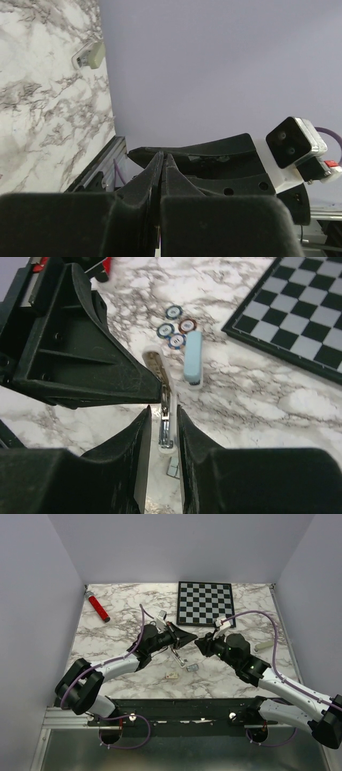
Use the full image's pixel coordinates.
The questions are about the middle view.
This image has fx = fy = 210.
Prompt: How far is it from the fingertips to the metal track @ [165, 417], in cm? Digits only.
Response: 19.4

